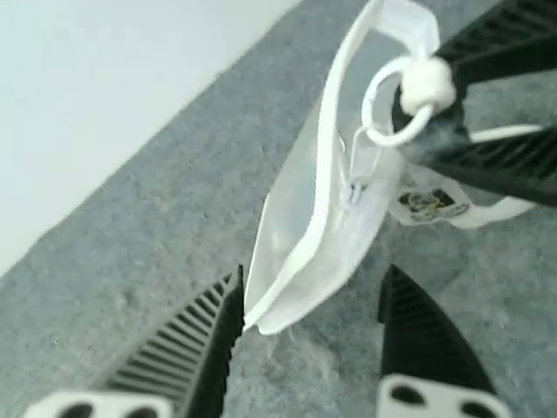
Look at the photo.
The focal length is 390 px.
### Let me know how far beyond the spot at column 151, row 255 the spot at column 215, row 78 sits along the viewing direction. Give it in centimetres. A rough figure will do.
12

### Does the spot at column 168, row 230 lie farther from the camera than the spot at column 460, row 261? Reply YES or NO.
YES.

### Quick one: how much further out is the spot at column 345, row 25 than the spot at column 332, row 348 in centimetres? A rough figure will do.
17

